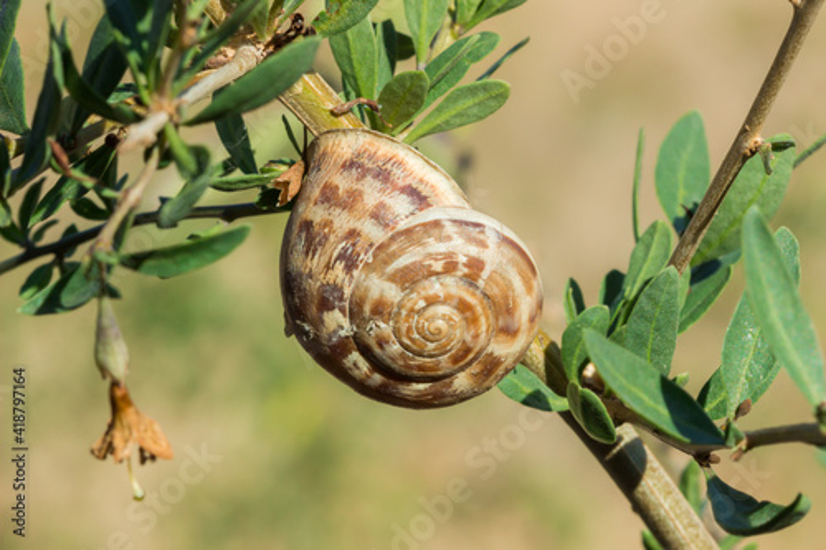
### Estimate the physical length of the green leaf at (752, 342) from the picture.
2.1 cm

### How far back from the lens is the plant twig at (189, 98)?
11.3 cm

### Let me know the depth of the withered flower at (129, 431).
11.3 cm

